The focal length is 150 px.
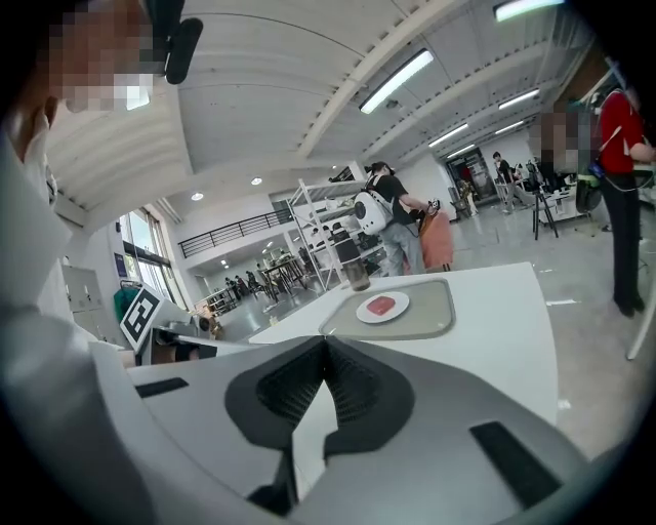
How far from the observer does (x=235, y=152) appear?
6.486 feet

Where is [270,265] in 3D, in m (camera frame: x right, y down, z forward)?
(-1.299, 0.135, 3.360)

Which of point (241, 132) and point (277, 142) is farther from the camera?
point (277, 142)

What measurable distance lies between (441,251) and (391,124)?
10.277 ft

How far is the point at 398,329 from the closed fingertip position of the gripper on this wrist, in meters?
0.283

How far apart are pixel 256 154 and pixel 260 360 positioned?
3.156 meters

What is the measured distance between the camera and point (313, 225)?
2266 millimetres

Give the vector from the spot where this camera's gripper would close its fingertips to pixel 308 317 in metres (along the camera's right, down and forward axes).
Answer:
(-0.073, 0.183, 0.494)

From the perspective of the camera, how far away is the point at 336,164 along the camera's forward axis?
328.5 centimetres

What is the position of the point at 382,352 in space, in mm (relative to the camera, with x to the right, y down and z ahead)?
(31, 53, 77)

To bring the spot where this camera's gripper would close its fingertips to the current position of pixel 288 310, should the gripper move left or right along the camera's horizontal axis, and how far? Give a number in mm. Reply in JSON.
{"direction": "left", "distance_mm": 667}

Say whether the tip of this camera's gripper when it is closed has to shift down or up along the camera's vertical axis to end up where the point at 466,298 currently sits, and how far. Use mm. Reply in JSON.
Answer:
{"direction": "down", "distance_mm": 40}

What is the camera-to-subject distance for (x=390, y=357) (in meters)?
0.070

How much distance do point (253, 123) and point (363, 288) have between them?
254.3cm

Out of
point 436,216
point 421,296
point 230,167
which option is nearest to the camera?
point 421,296

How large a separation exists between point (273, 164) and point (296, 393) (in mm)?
3168

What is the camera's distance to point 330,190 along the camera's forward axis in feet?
8.230

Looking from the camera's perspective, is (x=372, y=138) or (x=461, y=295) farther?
(x=372, y=138)

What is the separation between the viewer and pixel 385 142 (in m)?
3.096

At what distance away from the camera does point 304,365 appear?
81 mm

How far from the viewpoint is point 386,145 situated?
10.435 ft

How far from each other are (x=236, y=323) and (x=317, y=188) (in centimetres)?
304.9

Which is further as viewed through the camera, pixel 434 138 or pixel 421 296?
pixel 434 138

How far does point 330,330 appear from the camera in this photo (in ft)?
1.413

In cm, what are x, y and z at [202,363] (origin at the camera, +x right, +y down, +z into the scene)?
(-5.7, 4.7, 5.0)

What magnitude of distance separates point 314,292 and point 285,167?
96.66 inches

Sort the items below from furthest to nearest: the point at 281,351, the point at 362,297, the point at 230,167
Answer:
the point at 230,167 → the point at 362,297 → the point at 281,351
